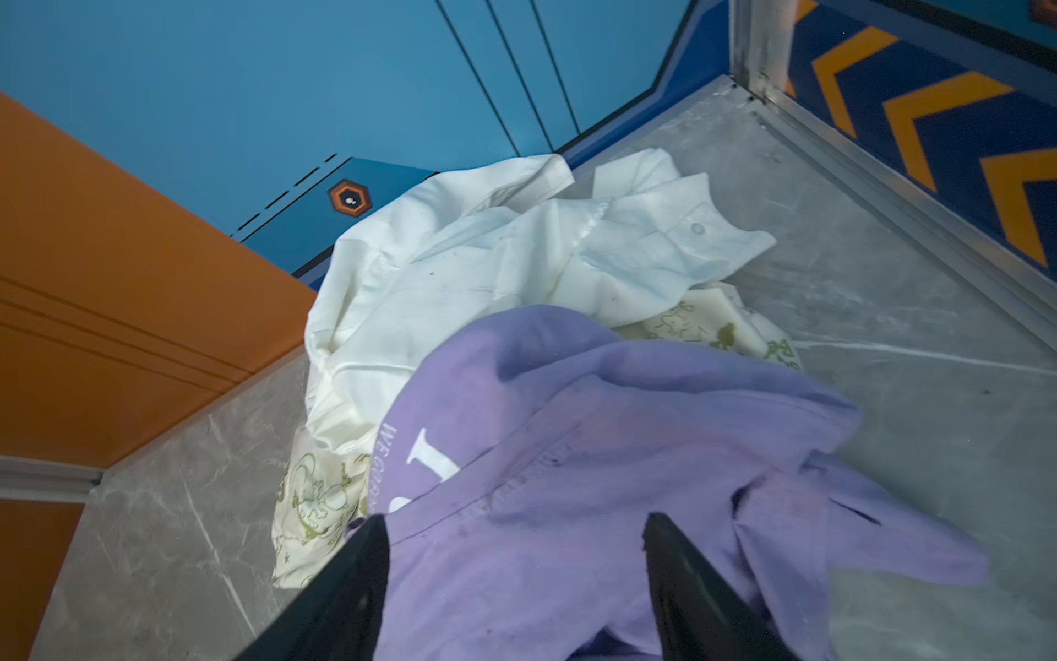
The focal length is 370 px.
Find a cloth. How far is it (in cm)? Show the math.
Position in the image: (555, 430)
Opposite edges: (370, 483), (872, 483)
Span in pixels = 872 - 370 = 502 px
Physical span: about 25.2 cm
Distance = focal length * physical span / span in pixels = 370 * 25.2 / 502 = 18.6 cm
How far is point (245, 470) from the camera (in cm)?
47.4
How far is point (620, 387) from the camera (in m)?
0.167
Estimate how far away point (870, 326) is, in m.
0.247
